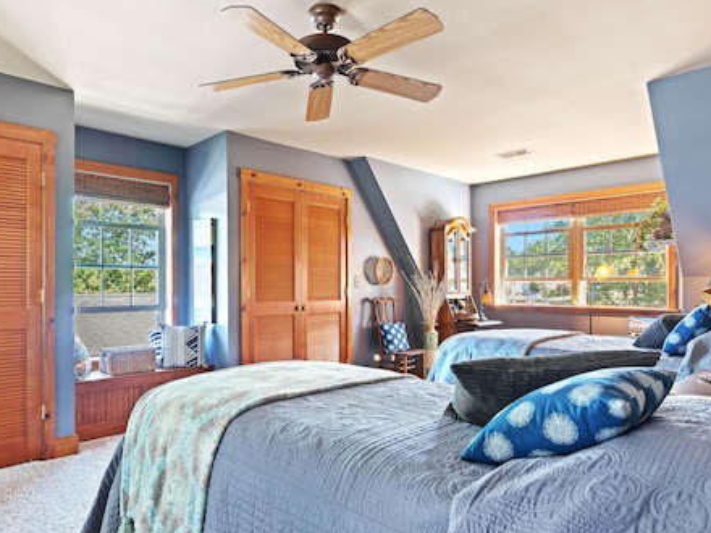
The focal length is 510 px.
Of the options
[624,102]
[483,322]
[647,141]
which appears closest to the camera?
[624,102]

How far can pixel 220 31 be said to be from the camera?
2707 mm

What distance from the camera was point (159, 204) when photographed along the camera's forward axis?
15.5 ft

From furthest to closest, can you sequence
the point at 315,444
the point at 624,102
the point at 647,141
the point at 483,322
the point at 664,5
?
the point at 483,322
the point at 647,141
the point at 624,102
the point at 664,5
the point at 315,444

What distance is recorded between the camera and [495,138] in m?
4.74

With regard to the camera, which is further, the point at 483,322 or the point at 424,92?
the point at 483,322

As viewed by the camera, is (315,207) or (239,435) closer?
(239,435)

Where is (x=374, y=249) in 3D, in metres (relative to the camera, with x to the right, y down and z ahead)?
(0.20, -0.19, 5.82)

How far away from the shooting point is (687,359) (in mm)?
2713

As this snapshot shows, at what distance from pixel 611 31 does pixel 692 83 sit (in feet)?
3.25

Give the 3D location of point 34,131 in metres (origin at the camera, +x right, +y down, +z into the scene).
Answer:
(-2.10, -0.88, 3.18)

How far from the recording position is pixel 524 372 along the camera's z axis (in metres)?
1.38

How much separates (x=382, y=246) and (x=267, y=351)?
6.58ft

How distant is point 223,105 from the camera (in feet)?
12.4

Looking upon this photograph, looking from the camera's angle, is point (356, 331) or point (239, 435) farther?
point (356, 331)

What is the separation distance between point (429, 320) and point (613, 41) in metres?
3.51

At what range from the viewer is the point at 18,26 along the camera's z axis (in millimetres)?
2721

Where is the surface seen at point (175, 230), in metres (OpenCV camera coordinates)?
(-1.76, -0.35, 4.80)

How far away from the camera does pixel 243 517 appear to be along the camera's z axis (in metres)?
1.34

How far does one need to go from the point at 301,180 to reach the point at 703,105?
3173mm

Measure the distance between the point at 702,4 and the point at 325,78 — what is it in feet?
5.93

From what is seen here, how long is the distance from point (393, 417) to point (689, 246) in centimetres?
429

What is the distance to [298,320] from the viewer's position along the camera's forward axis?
4.86 metres
